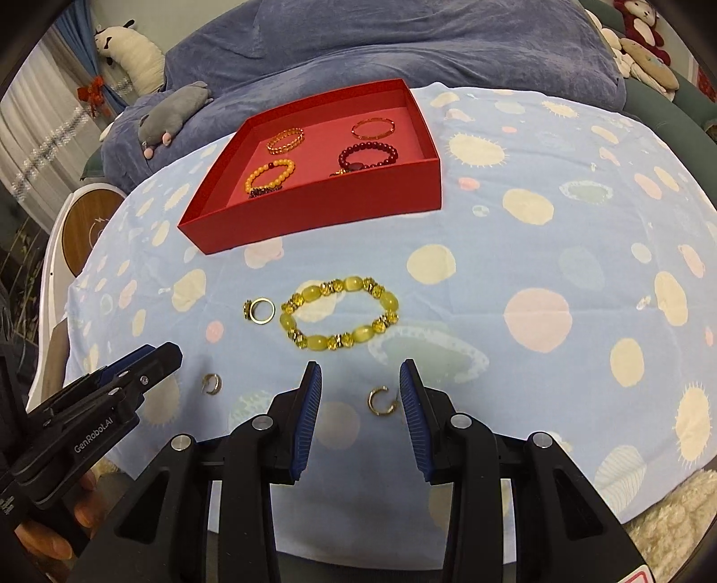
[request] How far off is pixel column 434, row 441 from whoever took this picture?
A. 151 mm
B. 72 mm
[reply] B
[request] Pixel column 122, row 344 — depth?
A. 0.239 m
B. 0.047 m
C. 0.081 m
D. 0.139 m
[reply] A
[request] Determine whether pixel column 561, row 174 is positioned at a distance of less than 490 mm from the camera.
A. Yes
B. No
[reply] A
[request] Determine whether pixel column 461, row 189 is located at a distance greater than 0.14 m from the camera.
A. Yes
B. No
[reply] A
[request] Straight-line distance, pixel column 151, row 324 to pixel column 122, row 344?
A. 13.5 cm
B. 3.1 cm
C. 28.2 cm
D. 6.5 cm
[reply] D
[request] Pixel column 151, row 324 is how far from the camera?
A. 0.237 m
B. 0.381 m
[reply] A
